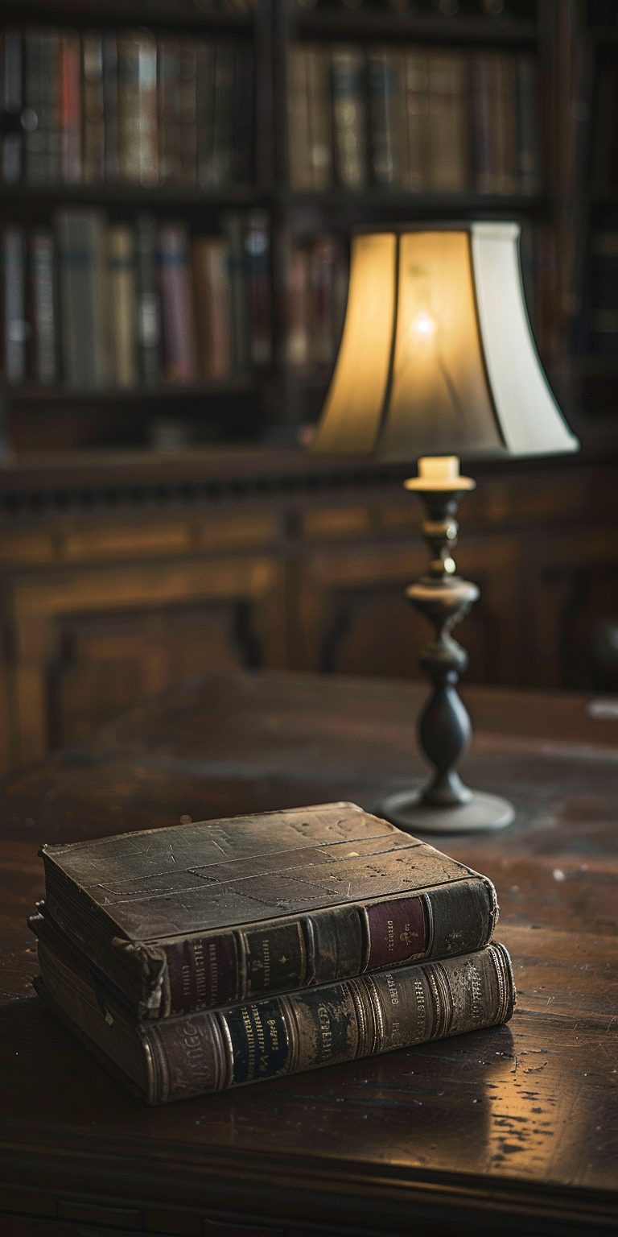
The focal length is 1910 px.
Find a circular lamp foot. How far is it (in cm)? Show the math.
Pixel: (447, 817)
Edge pixels: (380, 812), (514, 815)
Apparent size = √((514 − 380)² + (815 − 812)²) = 134 px
Actual size ≈ 10.8 cm
Depth = focal length × actual size ÷ apparent size = 1910 × 10.8 ÷ 134 = 153.9 cm
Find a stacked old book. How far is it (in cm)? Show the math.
Pixel: (263, 948)
Edge pixels: (41, 955), (497, 944)
Apparent size = √((497 − 41)² + (955 − 944)²) = 456 px
Actual size ≈ 28.0 cm
Depth = focal length × actual size ÷ apparent size = 1910 × 28.0 ÷ 456 = 117.3 cm
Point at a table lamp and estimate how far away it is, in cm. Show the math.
Pixel: (434, 415)
Edge pixels: (439, 228), (449, 831)
Apparent size = √((449 − 439)² + (831 − 228)²) = 603 px
Actual size ≈ 46.6 cm
Depth = focal length × actual size ÷ apparent size = 1910 × 46.6 ÷ 603 = 147.6 cm
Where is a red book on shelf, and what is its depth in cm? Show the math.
Pixel: (177, 304)
Edge pixels: (172, 224), (182, 381)
Apparent size = √((182 − 172)² + (381 − 224)²) = 157 px
Actual size ≈ 22.7 cm
Depth = focal length × actual size ÷ apparent size = 1910 × 22.7 ÷ 157 = 276.2 cm
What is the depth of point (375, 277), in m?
1.485
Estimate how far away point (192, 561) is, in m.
2.677
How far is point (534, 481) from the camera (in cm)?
284.7
